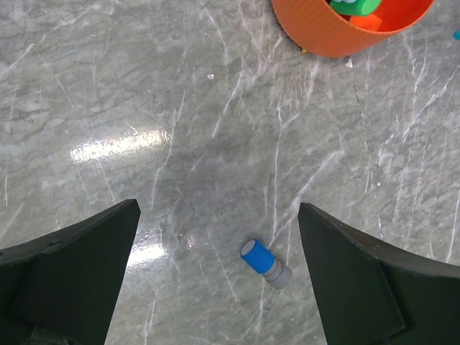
What's the blue cap @ x=256, y=255's width? Reply in plain English. About 2.6cm.
I'm curious how long the blue cap @ x=256, y=255 is. Reply in plain English. It measures roughly 3.8cm.
Out of the orange organiser @ x=312, y=24 and the blue cap @ x=256, y=255, which one is the farther away? Reply in plain English. the blue cap
